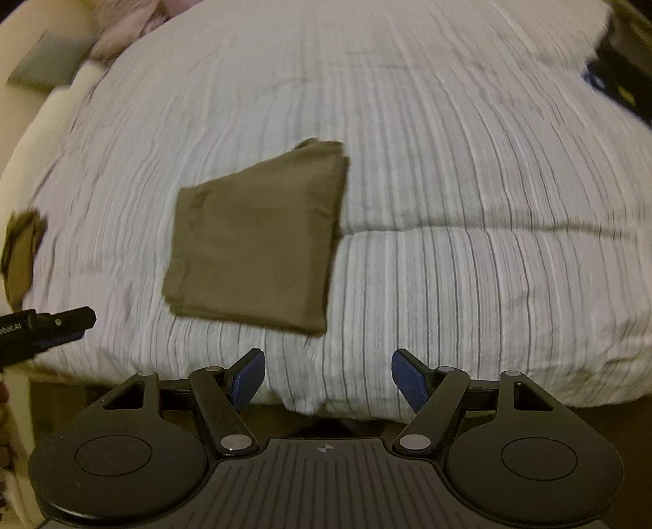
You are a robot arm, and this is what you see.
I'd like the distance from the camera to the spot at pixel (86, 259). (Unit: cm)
Roughly 49 cm from the viewpoint.
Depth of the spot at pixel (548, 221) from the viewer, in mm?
Looks like 243 mm.
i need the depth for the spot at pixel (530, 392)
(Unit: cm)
Approximately 7 cm.
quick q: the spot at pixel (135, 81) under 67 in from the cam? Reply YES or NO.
YES
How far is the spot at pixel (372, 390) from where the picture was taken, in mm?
It's about 263 mm away.
